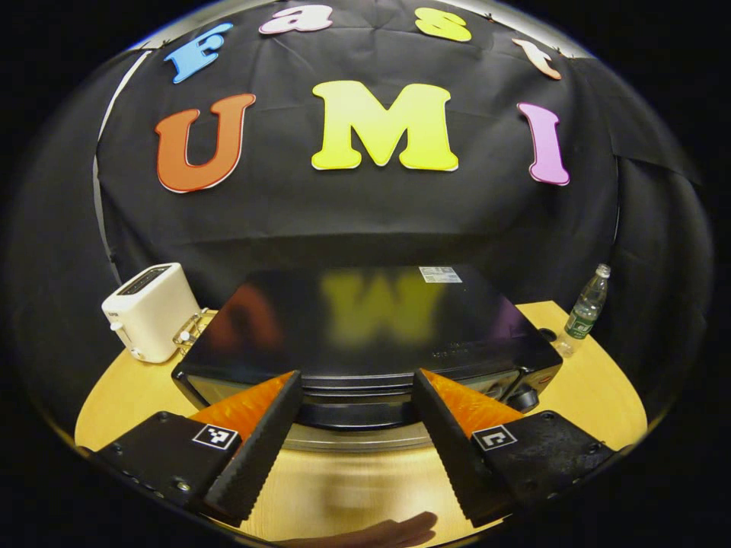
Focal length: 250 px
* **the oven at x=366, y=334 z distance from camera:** 177mm
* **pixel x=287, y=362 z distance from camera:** 148mm
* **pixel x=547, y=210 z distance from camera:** 493mm
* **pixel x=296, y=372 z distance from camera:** 135mm
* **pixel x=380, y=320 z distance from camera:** 194mm
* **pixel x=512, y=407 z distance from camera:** 147mm
